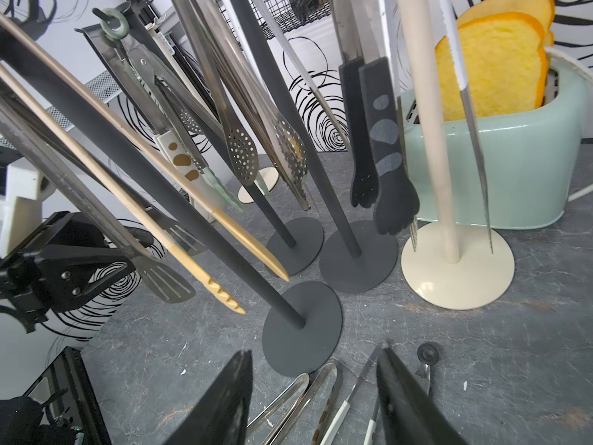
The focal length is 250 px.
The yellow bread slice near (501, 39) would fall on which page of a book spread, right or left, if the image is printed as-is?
Right.
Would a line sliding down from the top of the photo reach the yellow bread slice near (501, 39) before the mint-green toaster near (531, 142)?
Yes.
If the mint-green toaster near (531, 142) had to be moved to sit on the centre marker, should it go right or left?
Left.
